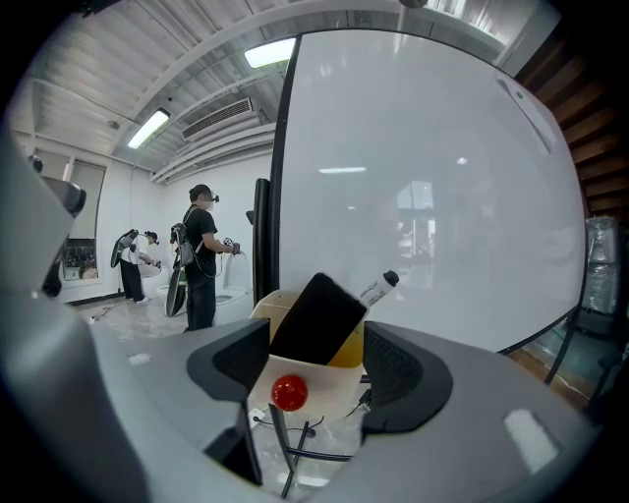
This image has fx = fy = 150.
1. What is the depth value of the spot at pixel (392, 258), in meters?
0.19 m
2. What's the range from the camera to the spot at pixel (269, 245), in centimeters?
22 cm
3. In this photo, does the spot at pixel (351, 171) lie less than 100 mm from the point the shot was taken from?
No
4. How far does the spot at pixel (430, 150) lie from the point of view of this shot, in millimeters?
171 mm
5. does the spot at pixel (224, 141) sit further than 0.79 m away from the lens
Yes
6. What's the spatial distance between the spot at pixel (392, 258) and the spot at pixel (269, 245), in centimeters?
18 cm
